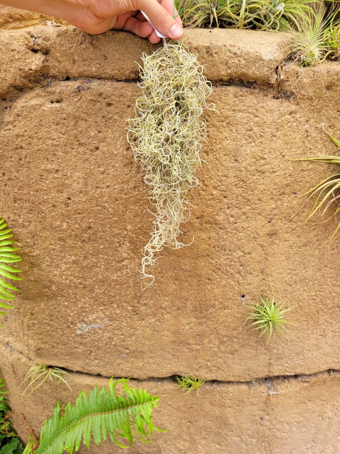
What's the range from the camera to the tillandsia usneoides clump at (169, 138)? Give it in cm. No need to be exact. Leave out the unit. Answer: 39
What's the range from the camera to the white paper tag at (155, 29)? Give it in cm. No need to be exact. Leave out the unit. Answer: 38
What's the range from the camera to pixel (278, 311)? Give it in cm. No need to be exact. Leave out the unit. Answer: 53
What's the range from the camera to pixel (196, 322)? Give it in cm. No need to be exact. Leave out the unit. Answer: 53
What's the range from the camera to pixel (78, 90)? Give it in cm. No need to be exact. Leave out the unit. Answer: 41
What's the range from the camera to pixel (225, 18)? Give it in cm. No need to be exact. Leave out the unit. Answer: 44
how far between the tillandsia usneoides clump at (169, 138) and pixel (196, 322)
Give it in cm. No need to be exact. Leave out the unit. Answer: 28
